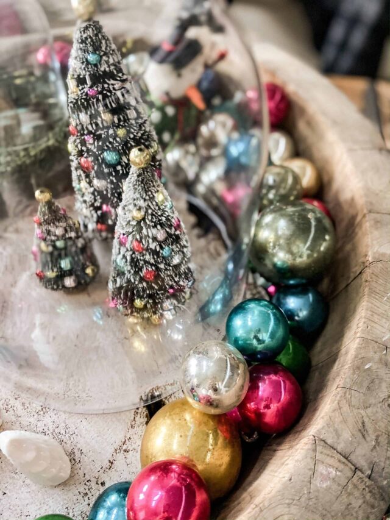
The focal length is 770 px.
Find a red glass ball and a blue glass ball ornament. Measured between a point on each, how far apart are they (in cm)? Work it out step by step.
Red glass ball: at (271, 398), depth ≈ 43.2 cm
Blue glass ball ornament: at (257, 330), depth ≈ 45.0 cm
Difference across the image ≈ 3.8 cm
Depth difference = 45.0 - 43.2 = 1.8 cm
Total distance = √(difference across the image² + depth difference²) = √(3.8² + 1.8²) = 4.2 cm
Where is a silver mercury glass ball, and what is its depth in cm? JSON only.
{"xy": [214, 377], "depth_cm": 41.5}
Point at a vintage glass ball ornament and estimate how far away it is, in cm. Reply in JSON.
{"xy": [194, 444], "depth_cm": 42.2}
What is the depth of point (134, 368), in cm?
47.4
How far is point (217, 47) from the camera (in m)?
0.64
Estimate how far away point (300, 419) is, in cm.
44.0
